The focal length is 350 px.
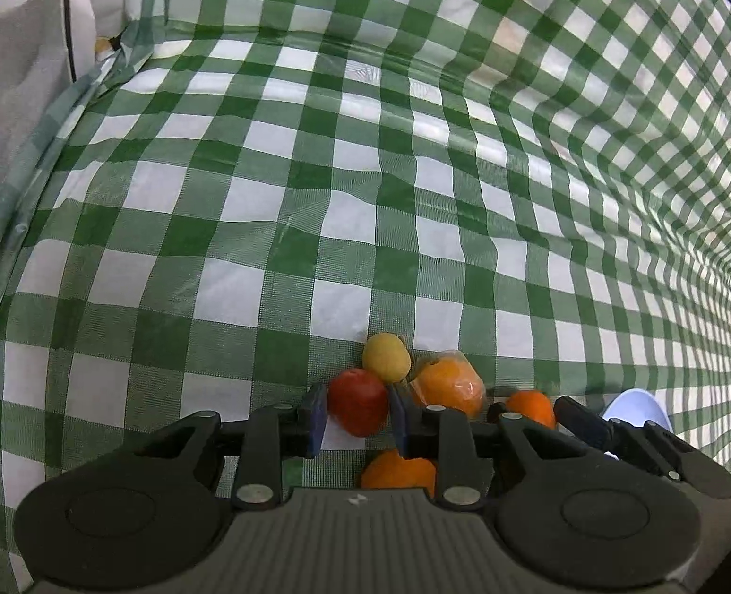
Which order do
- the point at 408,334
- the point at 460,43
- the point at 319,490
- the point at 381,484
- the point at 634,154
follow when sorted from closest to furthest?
the point at 319,490 → the point at 381,484 → the point at 408,334 → the point at 460,43 → the point at 634,154

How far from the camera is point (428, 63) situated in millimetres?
285

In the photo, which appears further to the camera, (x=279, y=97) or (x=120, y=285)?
(x=279, y=97)

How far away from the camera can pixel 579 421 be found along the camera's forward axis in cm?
17.5

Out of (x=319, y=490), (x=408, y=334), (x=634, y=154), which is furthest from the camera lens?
(x=634, y=154)

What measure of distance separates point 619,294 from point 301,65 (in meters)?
0.373

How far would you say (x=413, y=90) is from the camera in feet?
0.948

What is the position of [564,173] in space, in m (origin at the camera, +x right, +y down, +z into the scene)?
(0.214, -0.134, 0.318)

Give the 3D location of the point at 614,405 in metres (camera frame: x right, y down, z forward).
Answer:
(0.188, 0.081, 0.208)

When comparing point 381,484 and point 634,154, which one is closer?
point 381,484

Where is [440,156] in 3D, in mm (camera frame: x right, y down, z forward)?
(60, -113, 262)

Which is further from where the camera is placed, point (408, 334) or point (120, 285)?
point (408, 334)

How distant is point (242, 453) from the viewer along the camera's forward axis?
7.1 cm

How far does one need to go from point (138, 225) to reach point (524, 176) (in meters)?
0.312

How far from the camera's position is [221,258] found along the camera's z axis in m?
0.173

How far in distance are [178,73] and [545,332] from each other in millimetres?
354

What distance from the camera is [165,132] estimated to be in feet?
0.618

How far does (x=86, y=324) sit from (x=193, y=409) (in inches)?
2.79

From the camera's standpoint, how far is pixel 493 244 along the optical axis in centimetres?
24.4

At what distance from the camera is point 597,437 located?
0.157 m

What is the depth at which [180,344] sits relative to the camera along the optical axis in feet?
0.496

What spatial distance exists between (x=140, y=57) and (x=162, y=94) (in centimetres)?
5.3

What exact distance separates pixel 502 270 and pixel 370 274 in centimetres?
10.2
